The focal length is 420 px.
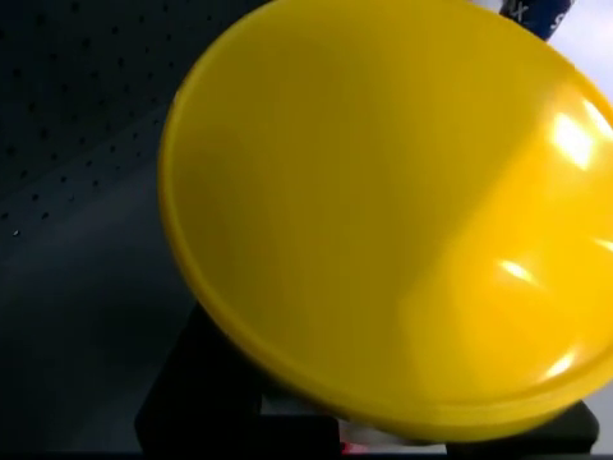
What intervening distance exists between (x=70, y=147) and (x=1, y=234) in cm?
8.4

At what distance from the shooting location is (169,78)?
1.274ft

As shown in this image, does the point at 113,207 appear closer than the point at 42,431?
No

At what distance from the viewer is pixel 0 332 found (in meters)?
0.299

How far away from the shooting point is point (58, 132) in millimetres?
318

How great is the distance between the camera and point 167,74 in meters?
0.384

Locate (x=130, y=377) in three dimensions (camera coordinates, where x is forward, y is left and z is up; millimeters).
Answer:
(298, 126, -106)

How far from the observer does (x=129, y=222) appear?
1.219 feet

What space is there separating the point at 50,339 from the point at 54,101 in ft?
0.570

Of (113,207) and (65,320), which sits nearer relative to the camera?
(65,320)

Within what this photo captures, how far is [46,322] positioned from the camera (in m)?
0.309

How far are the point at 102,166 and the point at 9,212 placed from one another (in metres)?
0.084

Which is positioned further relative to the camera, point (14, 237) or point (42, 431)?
point (14, 237)

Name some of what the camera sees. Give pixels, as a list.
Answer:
- lid (411,217)

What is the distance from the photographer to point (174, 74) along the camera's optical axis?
39.1 centimetres

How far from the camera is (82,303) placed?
0.323m

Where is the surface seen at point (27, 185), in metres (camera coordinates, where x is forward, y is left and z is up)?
(0.319, 0.214, 0.034)

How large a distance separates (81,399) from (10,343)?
0.068 metres
